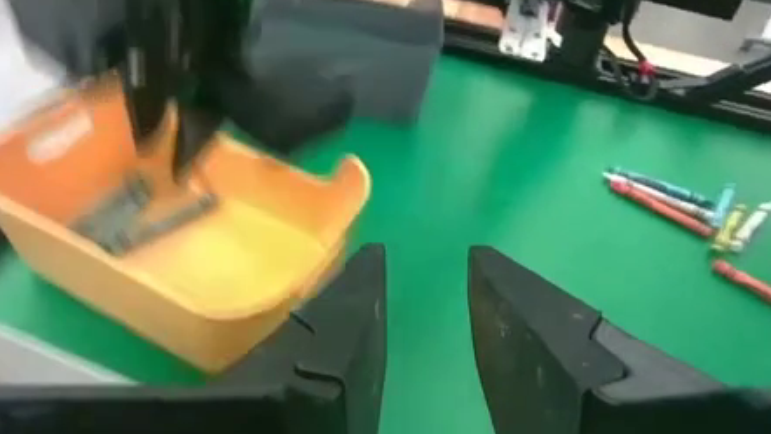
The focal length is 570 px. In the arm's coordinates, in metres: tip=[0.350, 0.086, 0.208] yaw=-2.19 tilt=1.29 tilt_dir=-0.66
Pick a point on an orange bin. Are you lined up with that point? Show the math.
Orange bin: pixel (164, 229)
Where the gripper would land, going straight down: below the image
Error right in the image ≈ -0.133 m
Error up in the image ≈ 0.210 m
Image right, in the arm's axes = (cos(yaw), sin(yaw)) = (cos(-2.19), sin(-2.19)) = (-0.580, -0.814)
Image up, in the arm's axes = (-sin(yaw), cos(yaw)) = (0.814, -0.580)
Move = error right · image right + error up · image up = -0.133 · (-0.580, -0.814) + 0.210 · (0.814, -0.580) = (0.248, -0.014) m
Target = tip + move = (0.350, 0.086) + (0.248, -0.014) = (0.598, 0.072) m
Length of the move = √(0.248² + (-0.014)²) = 0.248 m
Lined up (within 0.02 m)? 0.248 ≥ 0.02, so no
